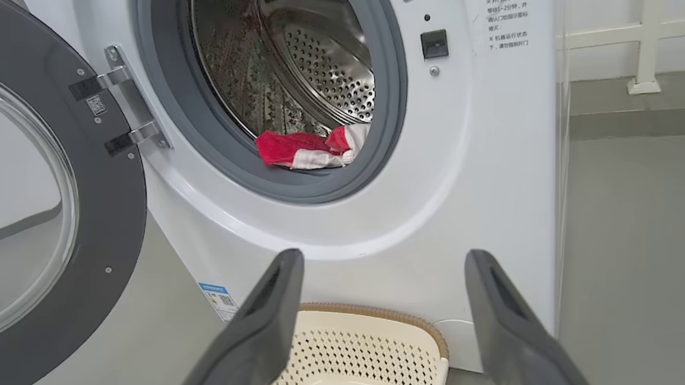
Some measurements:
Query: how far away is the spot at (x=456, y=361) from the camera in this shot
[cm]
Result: 56.0 cm
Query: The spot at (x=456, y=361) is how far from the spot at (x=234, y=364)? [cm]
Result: 56.3 cm
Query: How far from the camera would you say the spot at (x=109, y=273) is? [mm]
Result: 536 mm
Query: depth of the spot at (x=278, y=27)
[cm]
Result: 84.0 cm
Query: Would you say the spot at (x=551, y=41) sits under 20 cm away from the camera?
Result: no
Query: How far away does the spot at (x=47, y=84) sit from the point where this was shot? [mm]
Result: 481 mm
